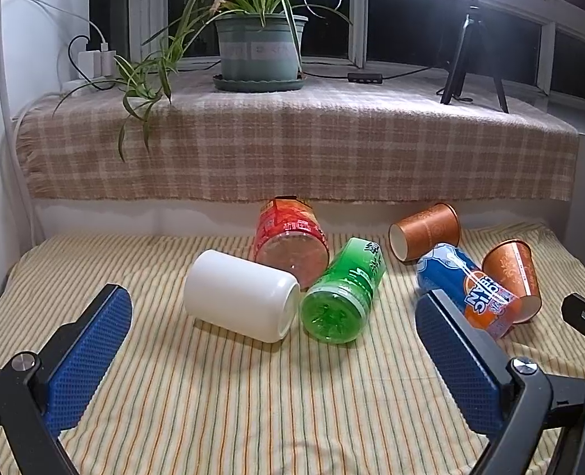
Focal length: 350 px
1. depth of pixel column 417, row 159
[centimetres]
44.9 cm
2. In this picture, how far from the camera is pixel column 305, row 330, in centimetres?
35.2 cm
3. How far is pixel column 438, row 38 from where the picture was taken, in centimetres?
104.9 cm
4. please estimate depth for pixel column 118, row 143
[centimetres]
40.5 cm
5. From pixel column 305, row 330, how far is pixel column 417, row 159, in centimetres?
27.5 cm
